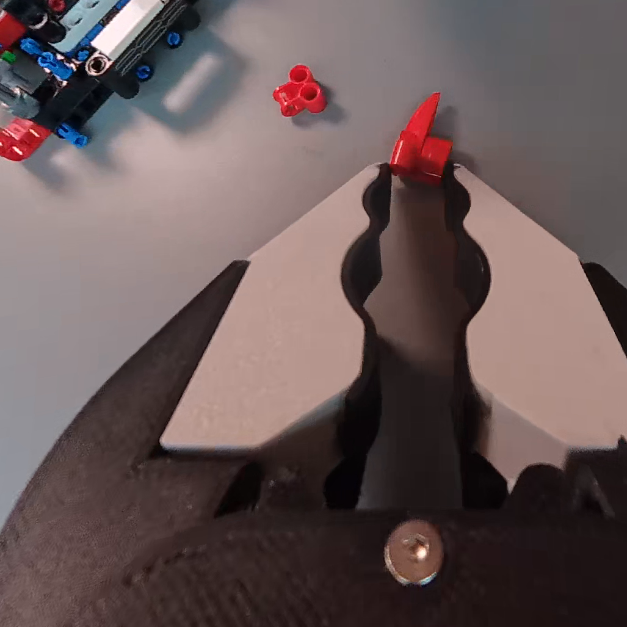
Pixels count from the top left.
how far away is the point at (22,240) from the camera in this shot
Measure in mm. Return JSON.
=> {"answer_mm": 191}
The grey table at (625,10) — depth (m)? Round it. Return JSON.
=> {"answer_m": 0.13}
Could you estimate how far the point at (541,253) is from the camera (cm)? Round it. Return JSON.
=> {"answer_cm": 9}
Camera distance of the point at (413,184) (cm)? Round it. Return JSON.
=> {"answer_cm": 15}
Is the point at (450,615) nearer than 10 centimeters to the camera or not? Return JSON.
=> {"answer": true}
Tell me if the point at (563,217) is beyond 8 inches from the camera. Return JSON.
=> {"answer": false}
